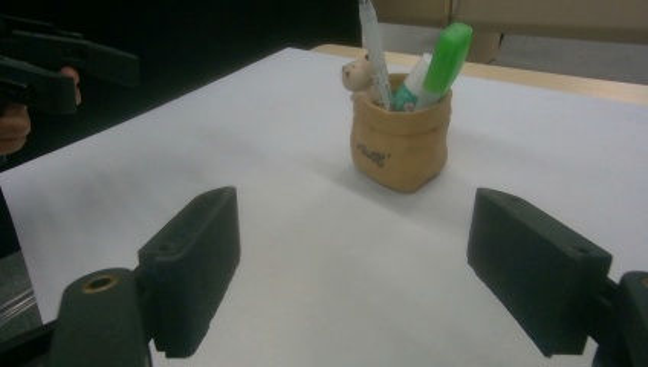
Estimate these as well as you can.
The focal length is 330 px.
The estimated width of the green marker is 0.018 m.
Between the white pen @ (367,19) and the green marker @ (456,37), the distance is 0.064 m.
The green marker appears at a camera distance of 0.202 m.
